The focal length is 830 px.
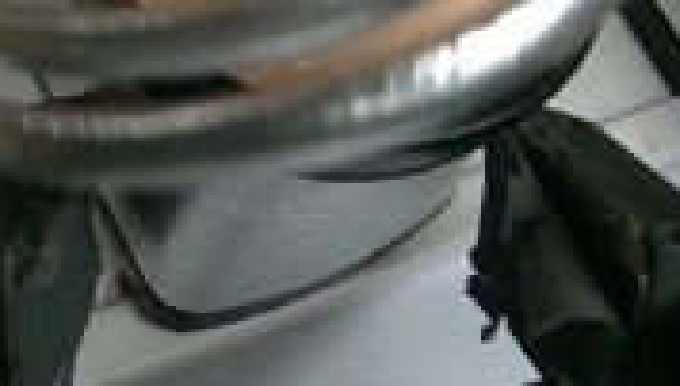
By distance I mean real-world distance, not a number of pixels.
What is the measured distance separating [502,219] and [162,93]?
0.05 meters

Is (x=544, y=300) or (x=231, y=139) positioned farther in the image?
(x=544, y=300)

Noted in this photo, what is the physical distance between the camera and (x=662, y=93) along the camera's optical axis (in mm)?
152

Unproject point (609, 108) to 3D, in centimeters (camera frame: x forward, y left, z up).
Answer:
(14.9, -4.5, 1.5)

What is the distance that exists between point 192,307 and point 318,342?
0.084 ft

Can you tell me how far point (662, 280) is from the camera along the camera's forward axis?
75mm

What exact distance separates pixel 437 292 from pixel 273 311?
28 mm

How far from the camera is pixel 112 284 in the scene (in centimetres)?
11.4

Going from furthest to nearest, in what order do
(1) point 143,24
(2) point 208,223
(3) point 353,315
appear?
(3) point 353,315 → (2) point 208,223 → (1) point 143,24

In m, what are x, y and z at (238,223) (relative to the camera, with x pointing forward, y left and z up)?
(0.082, 0.010, -0.003)

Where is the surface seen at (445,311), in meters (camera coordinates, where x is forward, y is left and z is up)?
(0.137, -0.016, -0.018)

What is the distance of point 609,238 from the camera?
81 mm

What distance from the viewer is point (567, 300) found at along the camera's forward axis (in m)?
0.08

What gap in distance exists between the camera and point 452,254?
140 millimetres

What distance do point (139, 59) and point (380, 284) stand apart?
84mm

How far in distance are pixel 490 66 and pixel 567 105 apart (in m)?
0.09

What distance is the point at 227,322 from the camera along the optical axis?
4.78 inches

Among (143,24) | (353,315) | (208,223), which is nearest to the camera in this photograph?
(143,24)

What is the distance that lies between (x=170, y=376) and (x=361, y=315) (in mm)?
31

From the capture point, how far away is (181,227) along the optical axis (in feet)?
0.27

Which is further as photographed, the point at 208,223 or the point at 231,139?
the point at 208,223

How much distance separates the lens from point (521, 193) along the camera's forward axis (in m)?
0.09
